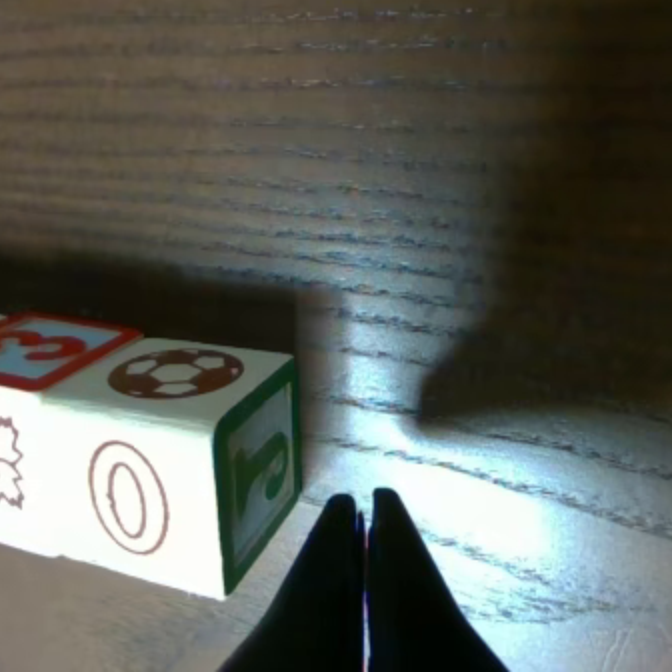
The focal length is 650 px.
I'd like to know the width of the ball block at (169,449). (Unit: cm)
4.3 cm
